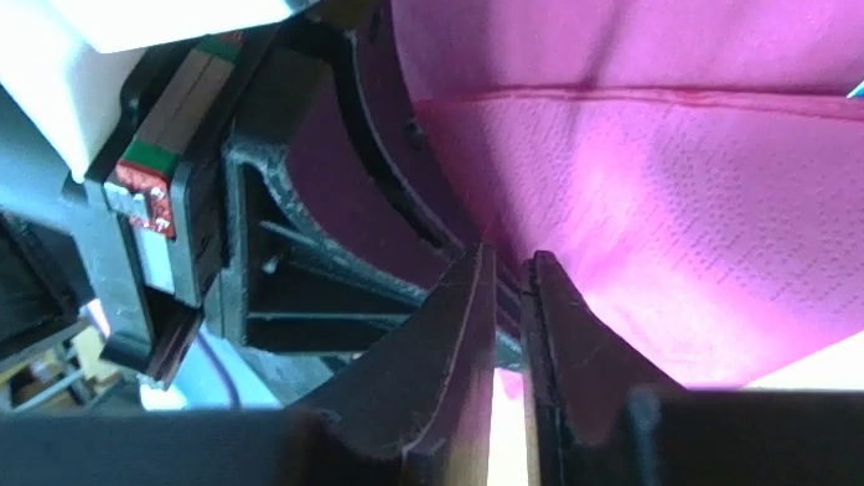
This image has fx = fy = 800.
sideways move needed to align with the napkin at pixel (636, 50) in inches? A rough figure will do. Right 1 inch.
